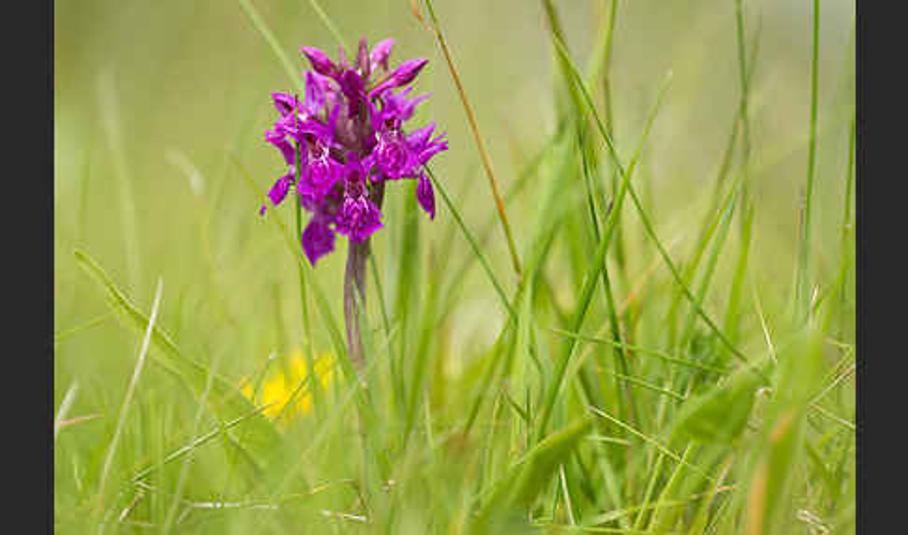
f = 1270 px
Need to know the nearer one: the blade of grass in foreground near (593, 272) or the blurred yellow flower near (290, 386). The blade of grass in foreground
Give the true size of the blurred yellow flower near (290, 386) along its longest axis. 2.7 cm
